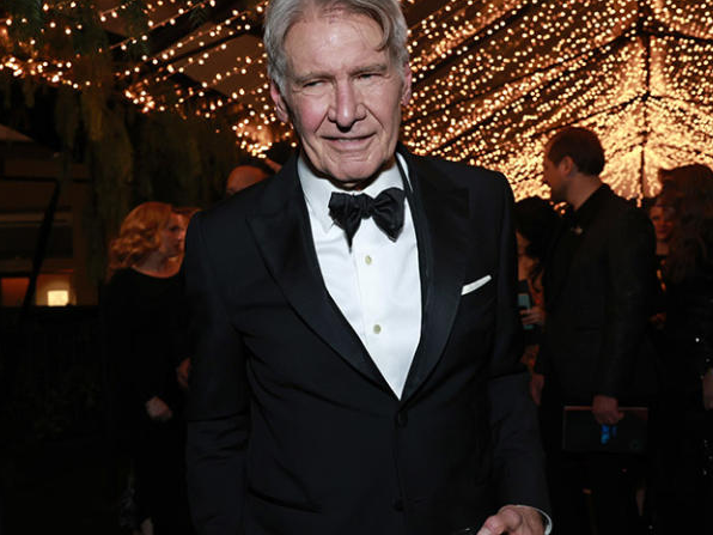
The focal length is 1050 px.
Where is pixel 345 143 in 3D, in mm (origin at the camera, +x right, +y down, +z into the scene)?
(-21, -226, 1908)

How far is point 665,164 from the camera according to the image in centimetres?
1916

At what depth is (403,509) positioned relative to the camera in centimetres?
179

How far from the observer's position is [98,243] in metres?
8.32

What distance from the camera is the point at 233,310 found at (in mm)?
1939

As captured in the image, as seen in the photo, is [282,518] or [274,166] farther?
[274,166]

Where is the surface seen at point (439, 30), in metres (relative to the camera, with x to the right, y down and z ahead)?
(0.63, -1.80, 8.02)

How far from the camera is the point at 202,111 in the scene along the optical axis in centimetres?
842

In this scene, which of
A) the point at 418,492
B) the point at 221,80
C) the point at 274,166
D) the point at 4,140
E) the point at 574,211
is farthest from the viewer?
the point at 4,140

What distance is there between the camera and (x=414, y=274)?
1.93 metres

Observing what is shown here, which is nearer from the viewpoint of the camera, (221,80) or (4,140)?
(221,80)

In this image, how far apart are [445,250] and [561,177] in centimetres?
270

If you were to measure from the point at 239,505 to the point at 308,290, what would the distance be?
47cm

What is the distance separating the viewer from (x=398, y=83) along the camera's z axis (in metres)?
1.93

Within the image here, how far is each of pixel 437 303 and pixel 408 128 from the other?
9.48 m

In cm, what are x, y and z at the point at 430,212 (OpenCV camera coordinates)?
(14, -10, 193)

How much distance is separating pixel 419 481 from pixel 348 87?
0.70m

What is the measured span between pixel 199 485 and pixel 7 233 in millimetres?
18412

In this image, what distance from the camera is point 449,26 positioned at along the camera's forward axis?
8074 millimetres

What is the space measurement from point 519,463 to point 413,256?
430 millimetres

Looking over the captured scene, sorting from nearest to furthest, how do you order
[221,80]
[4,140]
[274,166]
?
1. [274,166]
2. [221,80]
3. [4,140]

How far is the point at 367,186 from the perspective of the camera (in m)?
1.98

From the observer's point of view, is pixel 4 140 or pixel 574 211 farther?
pixel 4 140
